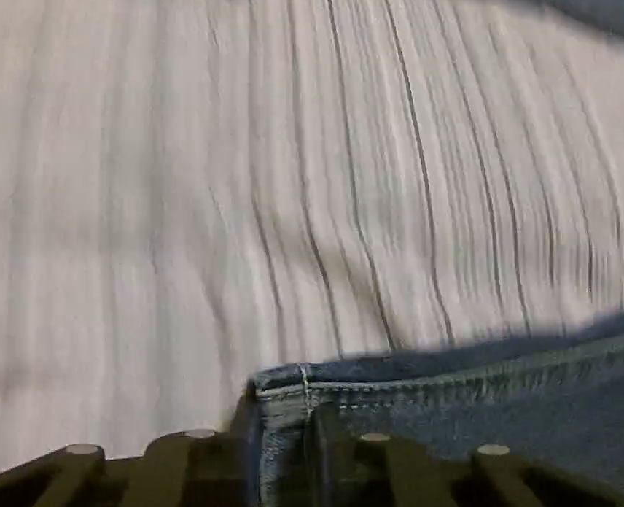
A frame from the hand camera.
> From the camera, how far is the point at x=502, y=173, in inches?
In this image, the depth of the point at x=502, y=173 is roughly 8.3 inches.
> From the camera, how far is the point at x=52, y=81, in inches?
In this image, the depth of the point at x=52, y=81 is roughly 7.4 inches.
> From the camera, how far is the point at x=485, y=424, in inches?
In this image, the depth of the point at x=485, y=424 is roughly 6.3 inches.
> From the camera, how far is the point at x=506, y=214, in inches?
In this image, the depth of the point at x=506, y=214 is roughly 8.0 inches.
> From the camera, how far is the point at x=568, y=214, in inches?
In this image, the depth of the point at x=568, y=214 is roughly 8.2 inches.
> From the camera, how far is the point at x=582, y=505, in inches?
In this image, the depth of the point at x=582, y=505 is roughly 2.9 inches.
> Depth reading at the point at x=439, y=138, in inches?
The point at x=439, y=138 lies at roughly 8.4 inches from the camera.
